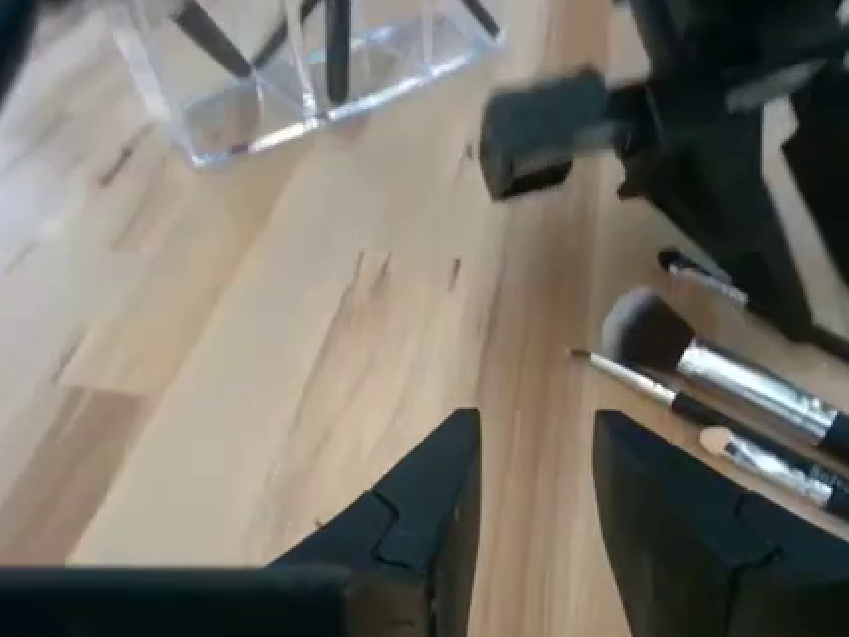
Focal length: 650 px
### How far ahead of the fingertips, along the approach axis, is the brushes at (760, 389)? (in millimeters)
81 millimeters.

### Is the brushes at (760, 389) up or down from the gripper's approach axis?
Down.

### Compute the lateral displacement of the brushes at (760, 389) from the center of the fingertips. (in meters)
Right by 0.074 meters.

